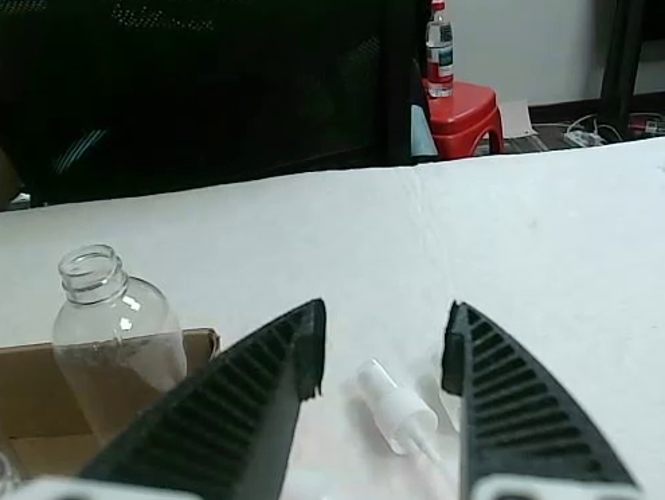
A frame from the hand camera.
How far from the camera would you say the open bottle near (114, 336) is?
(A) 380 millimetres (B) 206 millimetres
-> B
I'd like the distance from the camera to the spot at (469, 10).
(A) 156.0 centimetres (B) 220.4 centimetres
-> A
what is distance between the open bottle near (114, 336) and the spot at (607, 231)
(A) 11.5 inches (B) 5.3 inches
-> A
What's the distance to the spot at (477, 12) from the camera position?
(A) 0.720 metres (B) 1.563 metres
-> B
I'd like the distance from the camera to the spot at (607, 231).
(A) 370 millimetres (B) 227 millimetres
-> A
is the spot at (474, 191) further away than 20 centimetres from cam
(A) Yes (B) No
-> A
